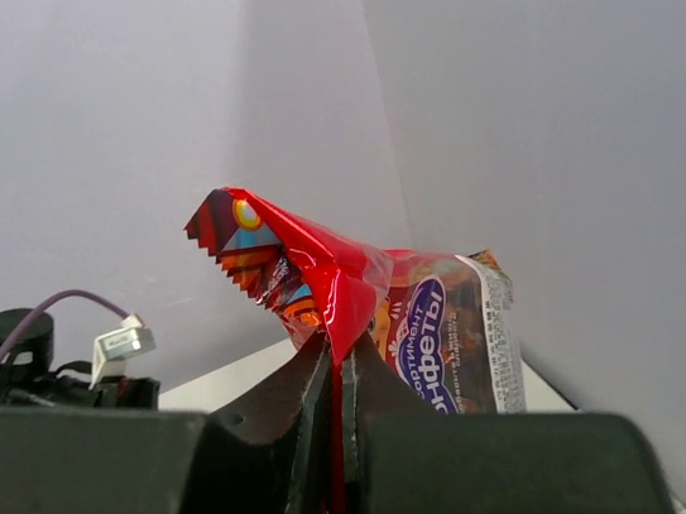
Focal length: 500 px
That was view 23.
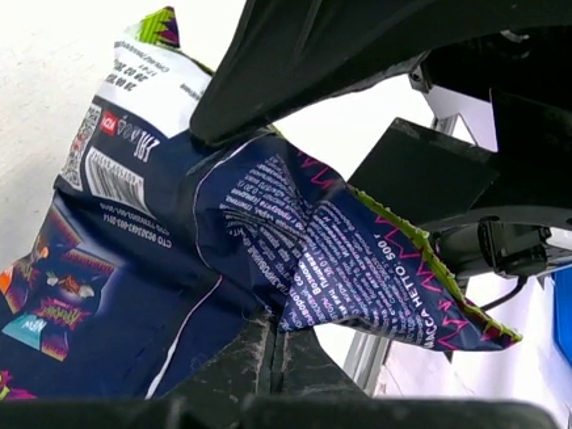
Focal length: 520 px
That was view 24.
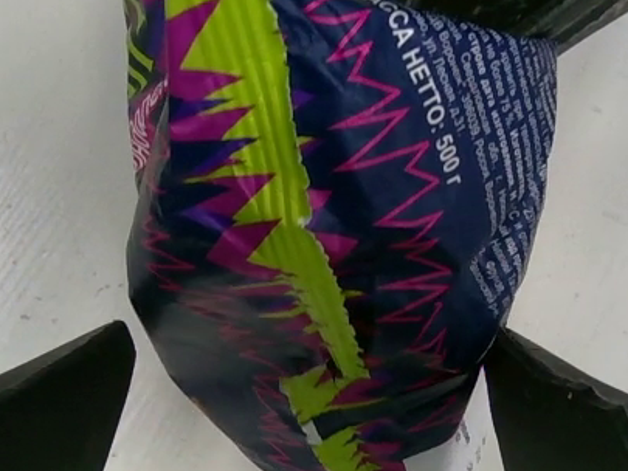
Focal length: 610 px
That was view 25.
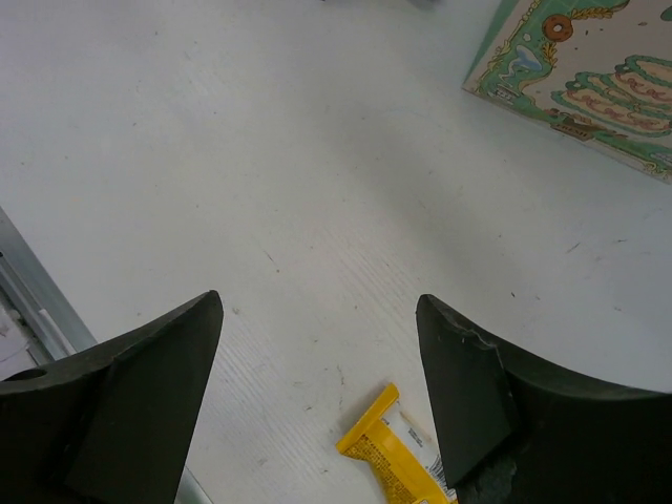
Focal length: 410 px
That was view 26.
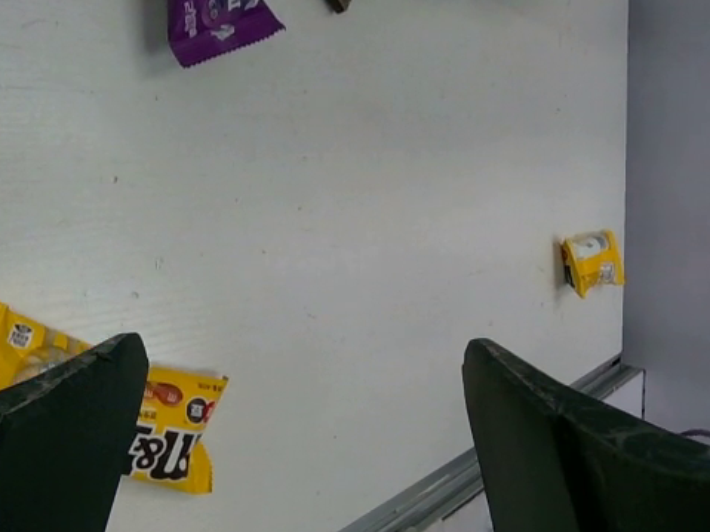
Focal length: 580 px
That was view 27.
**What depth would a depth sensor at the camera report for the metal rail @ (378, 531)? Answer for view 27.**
43.2 centimeters.

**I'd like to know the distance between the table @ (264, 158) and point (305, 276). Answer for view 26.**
11.1 centimeters.

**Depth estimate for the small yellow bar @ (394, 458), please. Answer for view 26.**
30.8 centimeters.

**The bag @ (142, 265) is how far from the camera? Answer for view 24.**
17.5 centimeters.

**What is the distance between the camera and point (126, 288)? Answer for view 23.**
87.6 centimeters.

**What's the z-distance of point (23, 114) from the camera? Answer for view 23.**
71.8 centimeters.

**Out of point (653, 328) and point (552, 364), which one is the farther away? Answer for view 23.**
Point (552, 364).

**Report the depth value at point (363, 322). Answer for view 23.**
12.9 centimeters.

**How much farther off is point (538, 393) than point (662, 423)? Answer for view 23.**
19.2 centimeters.

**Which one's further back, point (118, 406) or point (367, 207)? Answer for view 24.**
Point (367, 207).

